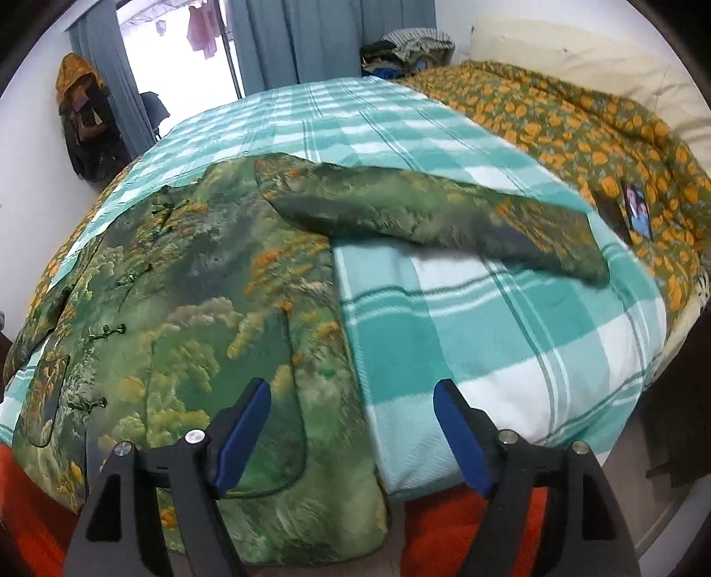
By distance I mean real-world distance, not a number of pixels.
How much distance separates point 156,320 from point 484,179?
1.534ft

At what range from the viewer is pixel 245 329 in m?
0.20

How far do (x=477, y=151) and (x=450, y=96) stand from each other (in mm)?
467

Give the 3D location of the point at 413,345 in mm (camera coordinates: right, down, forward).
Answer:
(45, 32, 197)

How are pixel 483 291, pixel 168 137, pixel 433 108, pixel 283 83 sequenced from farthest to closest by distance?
pixel 283 83 → pixel 168 137 → pixel 433 108 → pixel 483 291

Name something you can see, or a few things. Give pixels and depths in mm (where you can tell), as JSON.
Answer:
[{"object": "flowered quilt", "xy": [578, 133]}, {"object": "jacket", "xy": [187, 337], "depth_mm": 199}, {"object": "phone", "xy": [638, 218]}, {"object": "blanket", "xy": [511, 346], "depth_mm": 186}]

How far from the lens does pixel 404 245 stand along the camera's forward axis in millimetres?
264

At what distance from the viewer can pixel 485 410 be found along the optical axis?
0.16 meters

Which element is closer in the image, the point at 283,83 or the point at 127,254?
the point at 127,254

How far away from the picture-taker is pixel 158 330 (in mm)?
207

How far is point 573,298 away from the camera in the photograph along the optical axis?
20.2 cm

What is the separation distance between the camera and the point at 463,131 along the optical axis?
0.48 meters

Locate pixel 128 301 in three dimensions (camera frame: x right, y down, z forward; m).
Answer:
(-0.269, -0.001, 0.241)

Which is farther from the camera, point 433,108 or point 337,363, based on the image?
point 433,108

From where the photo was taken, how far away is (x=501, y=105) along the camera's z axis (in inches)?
20.01

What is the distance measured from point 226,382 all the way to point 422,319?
158 mm

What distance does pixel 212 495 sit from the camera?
51 millimetres

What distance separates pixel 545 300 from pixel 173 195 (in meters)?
0.59
